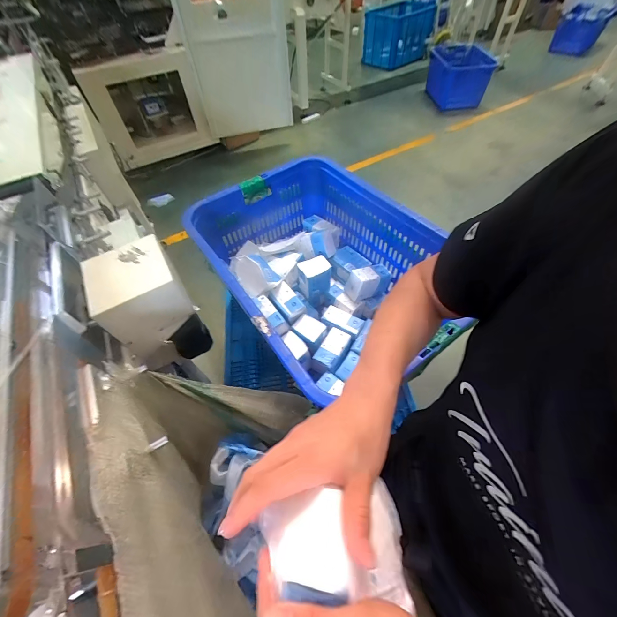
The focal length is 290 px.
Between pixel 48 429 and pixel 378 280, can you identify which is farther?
pixel 378 280

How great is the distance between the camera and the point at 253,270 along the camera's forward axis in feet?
2.80

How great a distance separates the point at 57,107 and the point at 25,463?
57.32 inches

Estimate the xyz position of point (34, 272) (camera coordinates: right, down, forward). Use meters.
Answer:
(-0.655, -0.086, 0.703)

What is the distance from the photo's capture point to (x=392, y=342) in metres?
0.31

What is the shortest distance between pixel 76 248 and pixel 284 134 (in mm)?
2365

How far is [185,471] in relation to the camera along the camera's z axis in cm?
54.2

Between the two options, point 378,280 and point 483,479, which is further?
point 378,280

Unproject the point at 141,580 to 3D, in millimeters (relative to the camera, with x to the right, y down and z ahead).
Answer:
(-178, 290, 313)

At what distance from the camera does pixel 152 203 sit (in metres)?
2.22

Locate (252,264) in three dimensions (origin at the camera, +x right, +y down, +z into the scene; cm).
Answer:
(-16.2, -12.7, 84.5)

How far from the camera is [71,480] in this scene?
0.47 meters

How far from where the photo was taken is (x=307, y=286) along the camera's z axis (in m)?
0.91

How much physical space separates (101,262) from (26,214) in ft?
1.66

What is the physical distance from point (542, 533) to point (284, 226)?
98.4 centimetres

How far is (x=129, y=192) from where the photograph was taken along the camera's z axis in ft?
6.11

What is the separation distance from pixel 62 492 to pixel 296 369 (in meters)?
0.41

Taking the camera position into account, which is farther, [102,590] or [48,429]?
[48,429]

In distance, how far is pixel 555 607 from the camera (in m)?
0.16

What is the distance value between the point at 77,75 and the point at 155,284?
2.32 meters

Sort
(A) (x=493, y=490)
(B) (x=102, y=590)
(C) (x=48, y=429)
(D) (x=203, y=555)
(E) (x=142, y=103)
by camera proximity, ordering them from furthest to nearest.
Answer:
(E) (x=142, y=103) > (C) (x=48, y=429) > (D) (x=203, y=555) > (B) (x=102, y=590) > (A) (x=493, y=490)

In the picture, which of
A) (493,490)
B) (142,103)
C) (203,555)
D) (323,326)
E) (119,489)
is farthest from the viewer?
(142,103)

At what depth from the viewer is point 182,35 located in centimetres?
204.3
